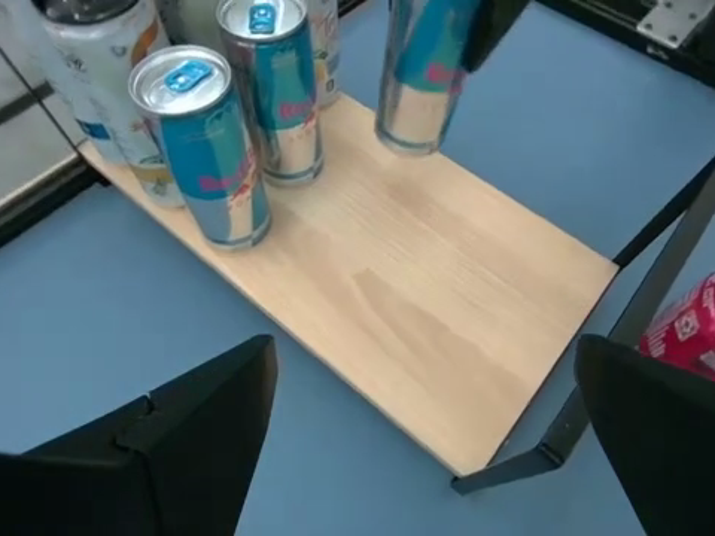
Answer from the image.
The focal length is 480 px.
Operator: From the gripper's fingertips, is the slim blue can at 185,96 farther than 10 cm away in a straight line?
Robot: Yep.
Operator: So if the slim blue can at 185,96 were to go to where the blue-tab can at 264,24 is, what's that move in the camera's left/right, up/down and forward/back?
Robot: Right by 3.3 cm / up by 5.3 cm / forward by 3.1 cm.
